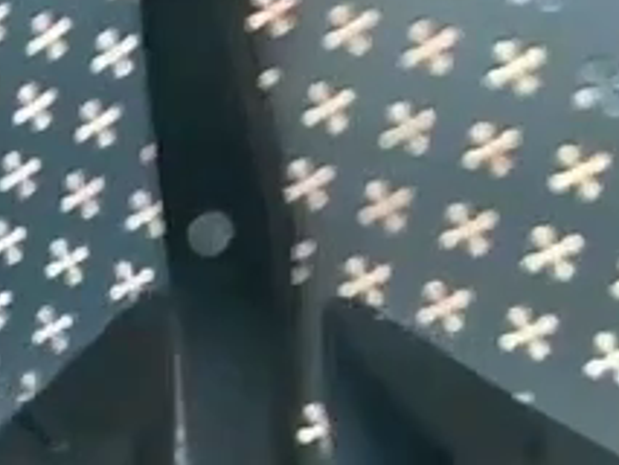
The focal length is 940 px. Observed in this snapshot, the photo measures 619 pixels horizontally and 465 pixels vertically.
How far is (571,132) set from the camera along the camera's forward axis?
0.127 meters

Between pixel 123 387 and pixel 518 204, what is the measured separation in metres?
0.067

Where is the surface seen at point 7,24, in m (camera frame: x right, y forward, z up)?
(-0.046, 0.138, 0.032)

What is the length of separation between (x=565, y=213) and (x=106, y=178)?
0.064m

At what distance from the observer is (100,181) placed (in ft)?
0.456

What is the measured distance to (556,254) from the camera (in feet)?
0.425

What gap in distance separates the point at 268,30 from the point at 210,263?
0.034m

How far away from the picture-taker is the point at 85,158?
139 mm

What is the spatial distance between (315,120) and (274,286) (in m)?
0.024

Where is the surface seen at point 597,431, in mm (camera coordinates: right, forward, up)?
(37, 132, -26)

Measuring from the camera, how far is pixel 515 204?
13.0cm

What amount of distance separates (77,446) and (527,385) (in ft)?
0.258

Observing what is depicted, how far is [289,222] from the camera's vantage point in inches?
5.27

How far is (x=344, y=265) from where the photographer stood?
0.441 ft

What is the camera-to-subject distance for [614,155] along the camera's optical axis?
0.127 m

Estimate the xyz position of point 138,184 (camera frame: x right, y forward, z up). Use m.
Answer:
(-0.026, 0.138, 0.007)

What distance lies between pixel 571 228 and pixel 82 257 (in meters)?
0.069

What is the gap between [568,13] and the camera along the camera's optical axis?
125mm
